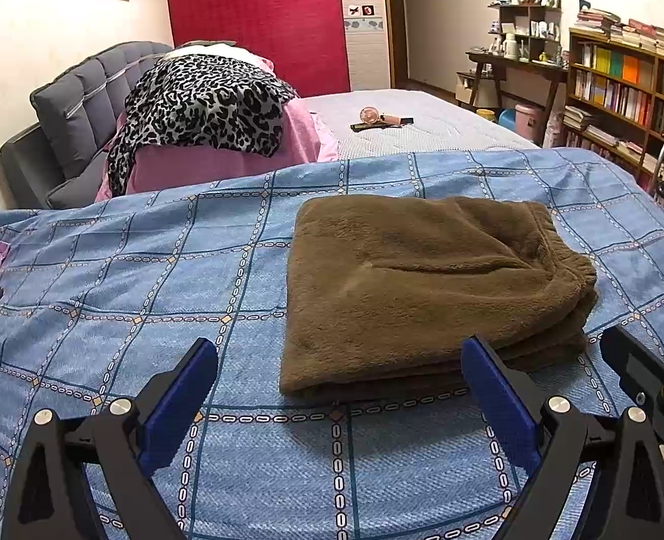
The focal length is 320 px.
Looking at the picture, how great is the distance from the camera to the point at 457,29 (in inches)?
119.37

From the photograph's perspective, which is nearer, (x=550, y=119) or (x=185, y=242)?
(x=185, y=242)

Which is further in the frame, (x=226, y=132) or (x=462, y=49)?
(x=462, y=49)

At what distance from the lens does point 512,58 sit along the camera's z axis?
6.767ft

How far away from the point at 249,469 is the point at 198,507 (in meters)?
0.060

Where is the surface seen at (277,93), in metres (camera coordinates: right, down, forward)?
(-0.172, -0.538, 0.851)

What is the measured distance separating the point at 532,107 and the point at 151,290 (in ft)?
10.349

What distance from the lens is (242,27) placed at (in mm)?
2468

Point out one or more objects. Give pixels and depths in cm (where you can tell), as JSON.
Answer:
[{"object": "grey headboard", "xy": [83, 102]}, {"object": "leopard-print cloth", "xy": [206, 112], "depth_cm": 81.4}, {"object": "blue plaid bedspread", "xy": [139, 282], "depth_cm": 41.6}, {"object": "bookshelf", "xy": [651, 87]}]

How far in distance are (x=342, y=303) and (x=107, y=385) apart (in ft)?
0.934

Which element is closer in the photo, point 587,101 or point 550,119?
point 587,101

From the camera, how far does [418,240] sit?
1.027 feet

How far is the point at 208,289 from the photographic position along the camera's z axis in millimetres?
396

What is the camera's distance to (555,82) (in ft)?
5.518

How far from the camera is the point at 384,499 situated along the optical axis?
19.4cm

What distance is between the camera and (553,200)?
470 millimetres

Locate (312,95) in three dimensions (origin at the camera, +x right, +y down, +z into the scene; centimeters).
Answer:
(-22.3, -185.4, 299.4)

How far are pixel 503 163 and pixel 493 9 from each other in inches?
134.93
